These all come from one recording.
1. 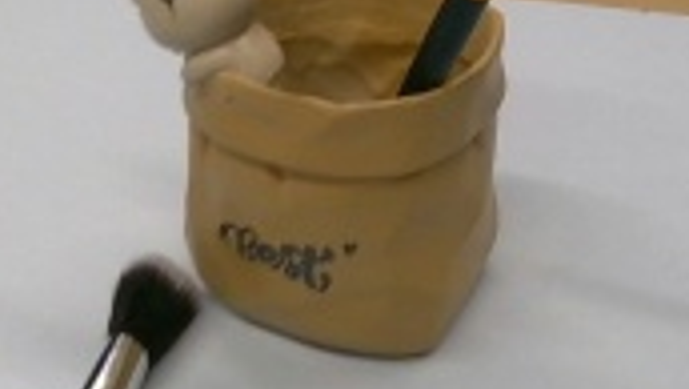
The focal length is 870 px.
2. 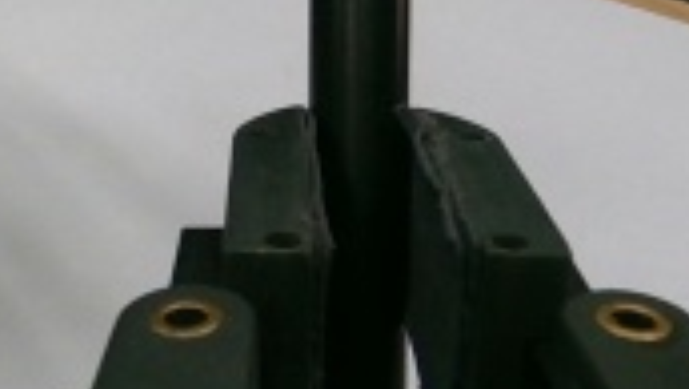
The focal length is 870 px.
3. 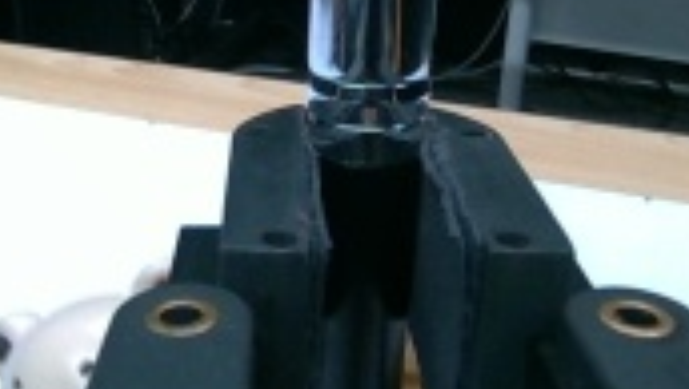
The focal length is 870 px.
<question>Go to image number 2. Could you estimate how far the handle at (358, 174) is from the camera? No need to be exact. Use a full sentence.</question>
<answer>The estimated depth of the handle at (358, 174) from the camera is 0.09 m.</answer>
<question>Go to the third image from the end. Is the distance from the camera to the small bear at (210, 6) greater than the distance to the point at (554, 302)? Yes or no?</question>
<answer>No.</answer>
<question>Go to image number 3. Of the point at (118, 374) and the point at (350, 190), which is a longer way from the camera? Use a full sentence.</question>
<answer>Of the point at (118, 374) and the point at (350, 190), the more remote from the camera is the point at (350, 190).</answer>
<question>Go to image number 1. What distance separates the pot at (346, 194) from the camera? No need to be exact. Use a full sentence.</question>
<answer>The camera is separated from the pot at (346, 194) by 0.19 m.</answer>
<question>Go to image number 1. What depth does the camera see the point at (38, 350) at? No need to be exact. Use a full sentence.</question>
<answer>The distance between the lens and the point at (38, 350) is 0.24 m.</answer>
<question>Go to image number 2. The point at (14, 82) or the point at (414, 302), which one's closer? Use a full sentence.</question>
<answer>Between the point at (414, 302) and the point at (14, 82), the lens is nearest to the point at (414, 302).</answer>
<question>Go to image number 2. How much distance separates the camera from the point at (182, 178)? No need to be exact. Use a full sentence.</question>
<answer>From the lens, the point at (182, 178) is about 0.29 m away.</answer>
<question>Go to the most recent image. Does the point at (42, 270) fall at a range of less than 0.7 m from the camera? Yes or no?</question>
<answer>Yes.</answer>
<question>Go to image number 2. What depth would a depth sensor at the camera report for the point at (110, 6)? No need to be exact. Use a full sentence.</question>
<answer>Judging by eye, the point at (110, 6) is 0.43 m from the camera.</answer>
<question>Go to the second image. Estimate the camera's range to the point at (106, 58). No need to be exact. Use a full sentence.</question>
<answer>The picture puts the point at (106, 58) at a depth of 0.37 m.</answer>
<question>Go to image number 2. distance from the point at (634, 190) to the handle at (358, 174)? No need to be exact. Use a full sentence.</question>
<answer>Going straight from the point at (634, 190) to the handle at (358, 174) covers 0.24 m.</answer>
